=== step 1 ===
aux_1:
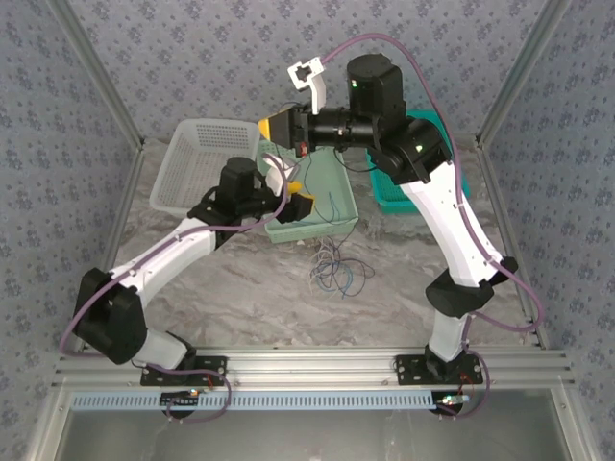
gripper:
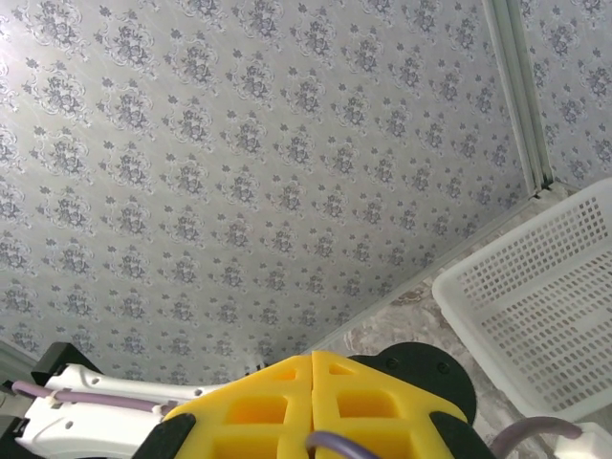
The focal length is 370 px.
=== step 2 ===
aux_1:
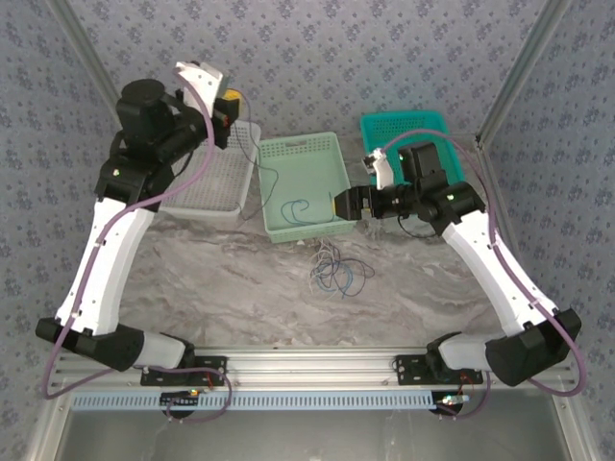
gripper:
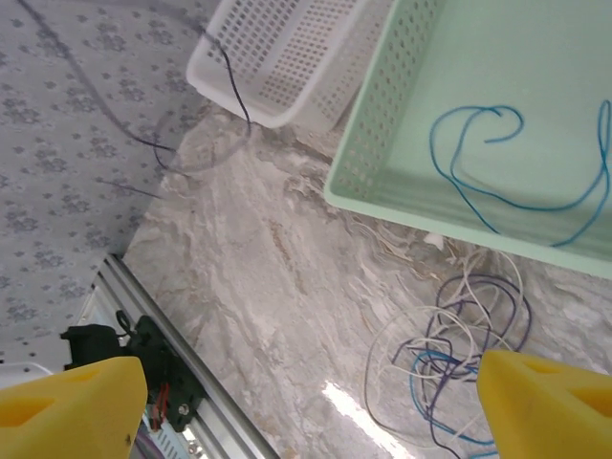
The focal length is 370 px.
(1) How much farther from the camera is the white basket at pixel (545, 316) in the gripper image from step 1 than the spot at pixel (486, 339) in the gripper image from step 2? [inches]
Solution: 9.9
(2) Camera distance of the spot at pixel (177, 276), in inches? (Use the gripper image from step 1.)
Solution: 26.4
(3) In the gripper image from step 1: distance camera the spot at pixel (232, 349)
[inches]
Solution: 30.8
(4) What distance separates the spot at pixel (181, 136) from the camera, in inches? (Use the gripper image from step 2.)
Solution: 30.4
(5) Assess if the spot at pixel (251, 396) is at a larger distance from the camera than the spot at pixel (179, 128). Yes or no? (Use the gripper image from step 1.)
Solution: No
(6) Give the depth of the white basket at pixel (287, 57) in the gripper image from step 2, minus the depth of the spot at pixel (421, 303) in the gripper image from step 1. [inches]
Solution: -5.7
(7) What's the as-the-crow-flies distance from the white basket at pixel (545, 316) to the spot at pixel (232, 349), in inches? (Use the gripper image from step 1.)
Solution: 22.8
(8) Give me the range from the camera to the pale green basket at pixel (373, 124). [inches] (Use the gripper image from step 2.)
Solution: 15.3
